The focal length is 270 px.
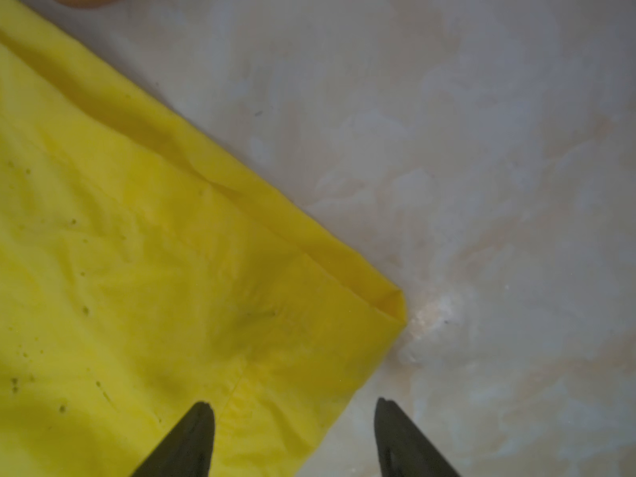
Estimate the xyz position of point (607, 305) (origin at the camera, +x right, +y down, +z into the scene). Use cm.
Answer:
(9.5, 2.1, 9.6)

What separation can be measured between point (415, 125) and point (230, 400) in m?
0.12

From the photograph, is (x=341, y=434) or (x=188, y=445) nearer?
(x=188, y=445)

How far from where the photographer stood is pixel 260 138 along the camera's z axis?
9.6 cm

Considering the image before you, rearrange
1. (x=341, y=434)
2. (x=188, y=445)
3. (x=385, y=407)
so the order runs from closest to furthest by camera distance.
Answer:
(x=188, y=445) → (x=385, y=407) → (x=341, y=434)

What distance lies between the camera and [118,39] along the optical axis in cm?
9.4

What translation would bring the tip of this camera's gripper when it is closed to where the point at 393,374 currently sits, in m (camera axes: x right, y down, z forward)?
(0.032, -0.004, 0.013)

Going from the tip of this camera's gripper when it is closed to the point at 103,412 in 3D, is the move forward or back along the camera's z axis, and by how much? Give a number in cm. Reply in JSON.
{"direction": "forward", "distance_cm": 2.0}

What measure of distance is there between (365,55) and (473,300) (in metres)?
0.09

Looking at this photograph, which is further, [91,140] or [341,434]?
[341,434]

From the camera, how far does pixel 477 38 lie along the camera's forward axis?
8.6cm

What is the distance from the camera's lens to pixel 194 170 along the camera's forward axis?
0.301 feet

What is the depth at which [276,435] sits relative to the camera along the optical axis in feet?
0.35

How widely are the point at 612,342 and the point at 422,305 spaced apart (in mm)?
62

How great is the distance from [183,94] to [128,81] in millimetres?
19

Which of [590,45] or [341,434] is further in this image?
[341,434]

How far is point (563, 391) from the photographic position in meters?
0.10

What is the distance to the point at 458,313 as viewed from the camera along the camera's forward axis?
100mm

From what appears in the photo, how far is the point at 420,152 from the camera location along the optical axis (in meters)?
0.09

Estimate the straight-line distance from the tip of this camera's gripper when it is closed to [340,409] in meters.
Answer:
0.02

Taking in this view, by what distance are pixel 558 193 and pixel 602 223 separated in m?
0.02

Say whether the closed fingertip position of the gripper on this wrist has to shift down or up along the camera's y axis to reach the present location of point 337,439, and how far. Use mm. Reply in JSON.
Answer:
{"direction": "down", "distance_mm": 26}

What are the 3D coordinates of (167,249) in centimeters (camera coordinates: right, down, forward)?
(-5.7, 0.4, 9.6)

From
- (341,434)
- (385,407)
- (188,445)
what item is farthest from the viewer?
(341,434)

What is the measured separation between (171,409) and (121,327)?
3.8cm

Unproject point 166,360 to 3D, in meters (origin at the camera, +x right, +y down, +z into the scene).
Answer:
(-0.062, 0.047, 0.103)

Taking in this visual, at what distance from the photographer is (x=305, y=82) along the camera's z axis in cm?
9.2
